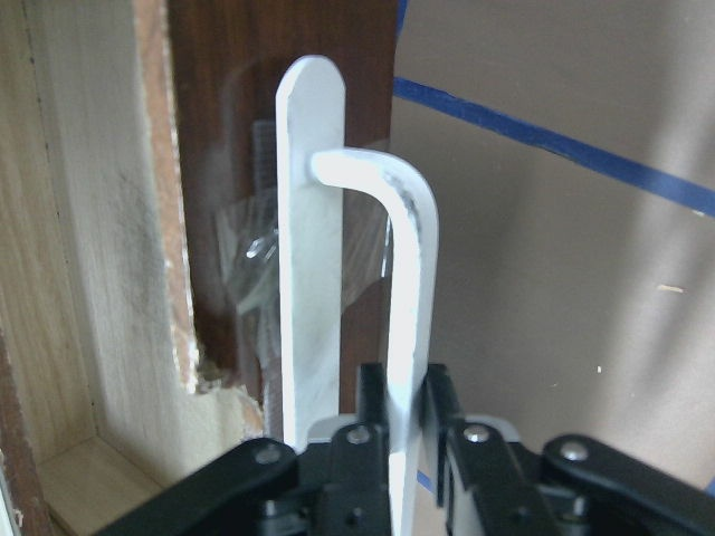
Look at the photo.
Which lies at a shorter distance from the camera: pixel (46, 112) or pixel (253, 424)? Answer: pixel (253, 424)
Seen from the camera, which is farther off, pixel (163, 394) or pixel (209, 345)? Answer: pixel (163, 394)
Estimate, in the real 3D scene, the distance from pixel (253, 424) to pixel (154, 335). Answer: 207mm
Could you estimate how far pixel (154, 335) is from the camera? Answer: 331mm
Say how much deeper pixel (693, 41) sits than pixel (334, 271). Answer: 56mm
